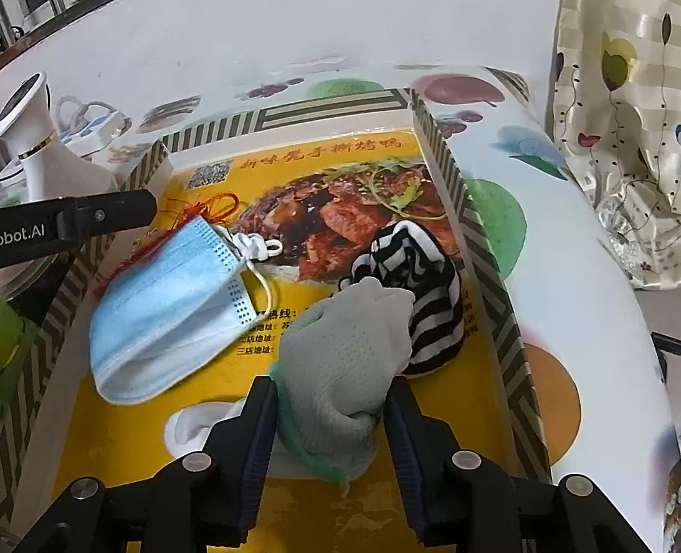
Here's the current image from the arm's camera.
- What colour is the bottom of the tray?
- Mostly yellow
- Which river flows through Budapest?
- The Danube flows through Budapest.
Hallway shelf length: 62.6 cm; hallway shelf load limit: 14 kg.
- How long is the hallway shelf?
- 62.6 cm
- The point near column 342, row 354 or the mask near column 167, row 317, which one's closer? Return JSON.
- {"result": "point near column 342, row 354"}
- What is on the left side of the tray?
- A disposable face mask
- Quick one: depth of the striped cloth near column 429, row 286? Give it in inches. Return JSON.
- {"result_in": 5.6}
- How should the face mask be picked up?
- Gently, by its ear loops
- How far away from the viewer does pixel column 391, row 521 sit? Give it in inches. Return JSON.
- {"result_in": 4.5}
